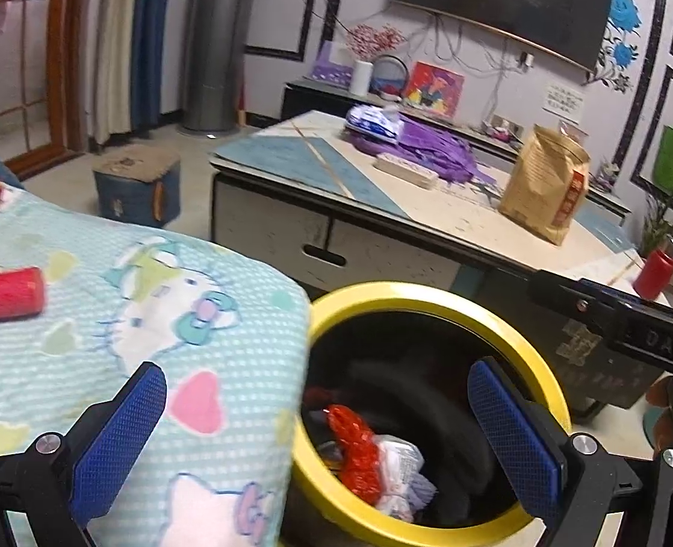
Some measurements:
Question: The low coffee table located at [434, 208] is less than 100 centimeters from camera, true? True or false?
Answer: True

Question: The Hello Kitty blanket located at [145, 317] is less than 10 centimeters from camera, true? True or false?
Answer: False

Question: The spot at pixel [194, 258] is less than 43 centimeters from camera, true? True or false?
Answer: True

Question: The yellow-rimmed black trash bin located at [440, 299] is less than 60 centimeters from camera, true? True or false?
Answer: True

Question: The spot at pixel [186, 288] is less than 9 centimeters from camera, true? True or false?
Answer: False

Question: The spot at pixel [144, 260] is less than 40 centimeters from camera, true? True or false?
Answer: True

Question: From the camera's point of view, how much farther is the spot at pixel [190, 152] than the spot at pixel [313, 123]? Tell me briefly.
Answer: 69.4 centimeters.

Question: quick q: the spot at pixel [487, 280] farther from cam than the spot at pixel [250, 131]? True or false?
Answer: False

